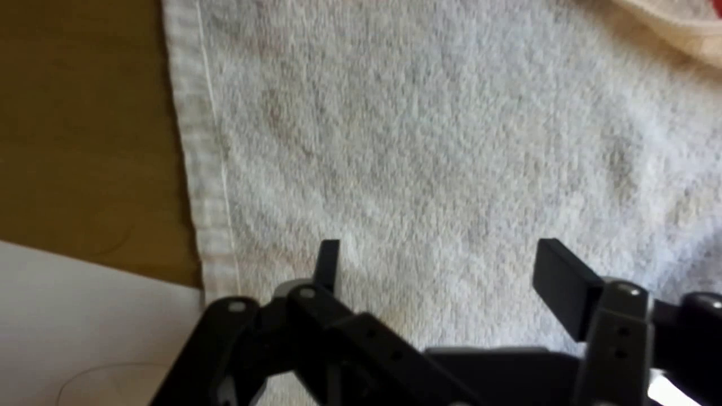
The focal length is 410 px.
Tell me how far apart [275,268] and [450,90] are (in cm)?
11.6

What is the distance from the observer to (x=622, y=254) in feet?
0.692

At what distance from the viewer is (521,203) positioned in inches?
7.92

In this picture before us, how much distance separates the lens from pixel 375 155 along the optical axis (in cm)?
19.1

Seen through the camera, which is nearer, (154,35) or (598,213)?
(154,35)

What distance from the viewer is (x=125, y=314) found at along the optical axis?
0.630ft

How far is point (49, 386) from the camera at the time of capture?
19.3cm

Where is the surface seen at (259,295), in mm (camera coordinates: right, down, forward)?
(-49, 42, 195)

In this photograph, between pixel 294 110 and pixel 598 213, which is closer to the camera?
pixel 294 110

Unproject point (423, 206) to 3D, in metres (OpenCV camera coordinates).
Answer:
(0.028, 0.000, 0.197)

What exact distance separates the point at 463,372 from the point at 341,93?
132 mm

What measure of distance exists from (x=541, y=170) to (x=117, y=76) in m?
0.195

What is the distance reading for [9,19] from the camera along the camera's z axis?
0.172 m

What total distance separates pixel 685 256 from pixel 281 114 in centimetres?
21.6

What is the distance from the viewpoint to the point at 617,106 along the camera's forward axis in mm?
197

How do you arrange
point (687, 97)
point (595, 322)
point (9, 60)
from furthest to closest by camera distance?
point (687, 97)
point (9, 60)
point (595, 322)

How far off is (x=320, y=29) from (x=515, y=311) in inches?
6.44

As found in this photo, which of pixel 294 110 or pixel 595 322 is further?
pixel 294 110

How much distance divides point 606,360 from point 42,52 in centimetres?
22.6

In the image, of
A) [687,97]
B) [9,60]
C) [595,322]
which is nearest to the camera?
[595,322]

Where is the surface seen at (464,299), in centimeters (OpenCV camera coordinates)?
(5.0, 4.7, 20.5)

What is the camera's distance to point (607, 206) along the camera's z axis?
0.675 ft

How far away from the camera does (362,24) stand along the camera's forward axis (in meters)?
0.181
